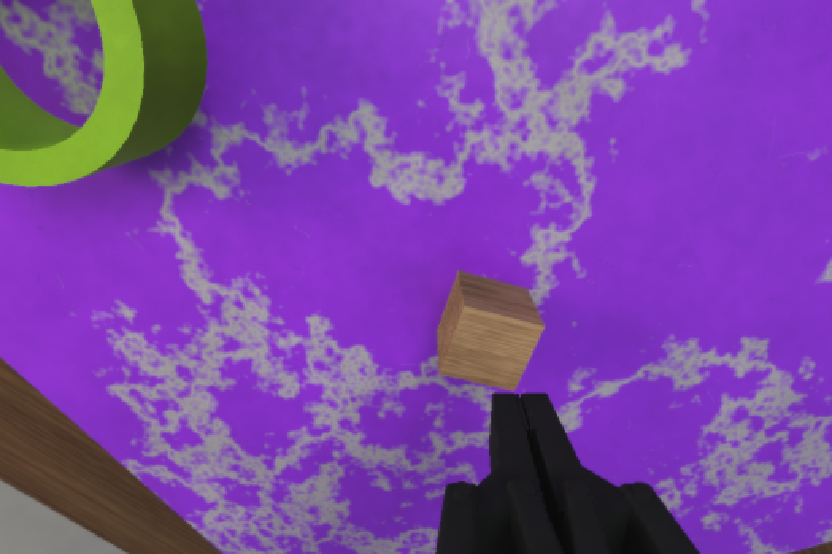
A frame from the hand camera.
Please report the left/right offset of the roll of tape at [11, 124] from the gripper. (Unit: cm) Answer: Left: 19.0 cm.
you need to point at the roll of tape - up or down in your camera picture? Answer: Up.
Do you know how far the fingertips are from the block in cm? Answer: 5.6 cm.
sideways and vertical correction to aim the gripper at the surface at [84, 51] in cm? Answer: Left: 17.0 cm, up: 11.5 cm.
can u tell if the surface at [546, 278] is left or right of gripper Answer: Right.
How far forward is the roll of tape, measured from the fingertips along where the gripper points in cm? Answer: 6.3 cm.
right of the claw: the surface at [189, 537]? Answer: No.
